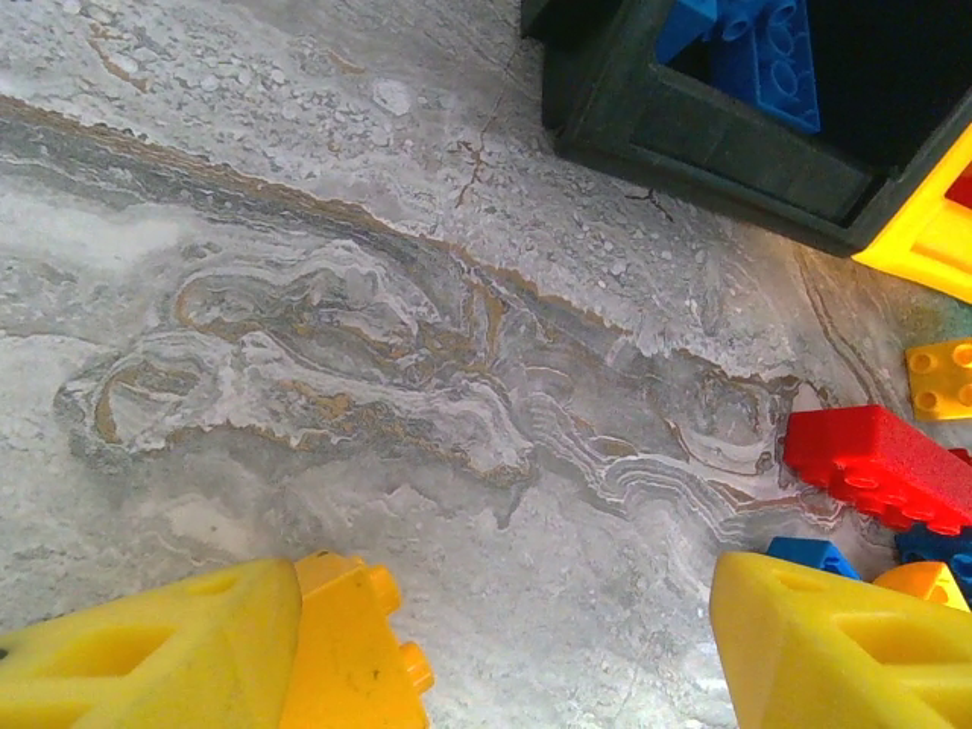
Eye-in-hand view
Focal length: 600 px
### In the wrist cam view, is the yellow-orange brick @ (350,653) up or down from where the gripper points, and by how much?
down 13 mm

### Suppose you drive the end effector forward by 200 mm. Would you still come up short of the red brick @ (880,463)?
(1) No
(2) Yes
1

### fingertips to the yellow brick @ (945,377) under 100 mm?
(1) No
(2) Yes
1

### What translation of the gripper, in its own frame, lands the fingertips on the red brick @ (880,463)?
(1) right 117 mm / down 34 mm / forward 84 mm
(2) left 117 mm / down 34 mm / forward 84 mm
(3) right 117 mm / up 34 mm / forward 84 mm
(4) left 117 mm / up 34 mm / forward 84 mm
1

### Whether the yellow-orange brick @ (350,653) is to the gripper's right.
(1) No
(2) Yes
1

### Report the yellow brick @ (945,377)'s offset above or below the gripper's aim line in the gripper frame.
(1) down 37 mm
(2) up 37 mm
1

